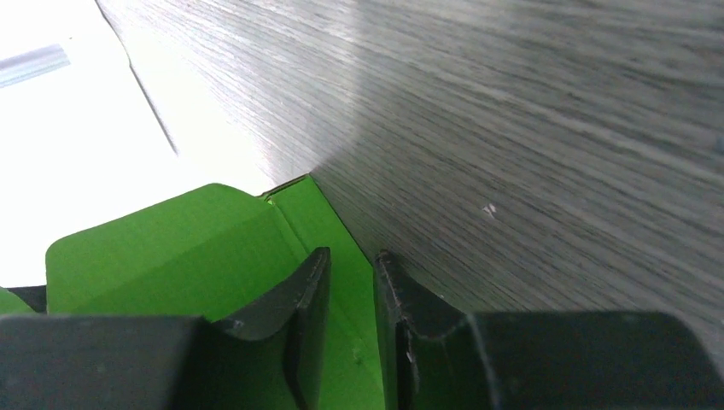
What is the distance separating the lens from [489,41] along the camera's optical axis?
0.065 meters

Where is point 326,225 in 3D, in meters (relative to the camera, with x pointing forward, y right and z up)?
(0.159, -0.013, -0.007)

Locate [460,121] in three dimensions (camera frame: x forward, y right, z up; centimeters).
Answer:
(8.0, 2.2, 1.9)

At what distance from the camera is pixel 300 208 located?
0.511 ft

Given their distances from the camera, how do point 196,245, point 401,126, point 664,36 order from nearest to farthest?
1. point 664,36
2. point 401,126
3. point 196,245

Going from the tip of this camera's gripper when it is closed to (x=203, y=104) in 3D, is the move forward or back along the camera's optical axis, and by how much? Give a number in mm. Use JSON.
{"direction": "forward", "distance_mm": 101}

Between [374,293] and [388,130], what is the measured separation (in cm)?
7.7

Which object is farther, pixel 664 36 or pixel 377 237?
pixel 377 237

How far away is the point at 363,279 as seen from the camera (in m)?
0.158

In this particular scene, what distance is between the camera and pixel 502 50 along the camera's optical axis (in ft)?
0.210

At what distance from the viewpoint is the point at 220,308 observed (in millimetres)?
124

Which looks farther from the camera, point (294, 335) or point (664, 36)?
point (294, 335)

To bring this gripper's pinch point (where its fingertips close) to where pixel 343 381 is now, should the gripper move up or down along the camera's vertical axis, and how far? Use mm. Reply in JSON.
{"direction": "down", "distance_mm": 47}

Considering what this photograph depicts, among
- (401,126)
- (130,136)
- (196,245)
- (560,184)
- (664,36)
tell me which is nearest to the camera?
(664,36)

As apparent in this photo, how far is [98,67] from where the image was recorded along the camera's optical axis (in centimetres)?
39.2

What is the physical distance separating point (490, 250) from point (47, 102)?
1.680ft

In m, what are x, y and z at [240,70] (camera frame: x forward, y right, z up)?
(0.164, -0.052, 0.062)

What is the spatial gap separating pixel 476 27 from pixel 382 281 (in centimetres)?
7.2

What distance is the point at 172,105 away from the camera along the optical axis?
0.338m

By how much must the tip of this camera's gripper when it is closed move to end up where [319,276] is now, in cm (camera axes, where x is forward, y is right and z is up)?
(-3.6, -0.9, -0.2)

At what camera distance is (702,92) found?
46 mm

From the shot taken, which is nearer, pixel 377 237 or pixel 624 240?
pixel 624 240

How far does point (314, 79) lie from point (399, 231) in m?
0.058

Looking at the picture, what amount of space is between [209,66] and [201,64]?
0.016m

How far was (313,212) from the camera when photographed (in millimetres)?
158

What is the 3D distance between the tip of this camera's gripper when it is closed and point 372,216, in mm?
20

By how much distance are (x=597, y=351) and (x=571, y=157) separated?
43 millimetres
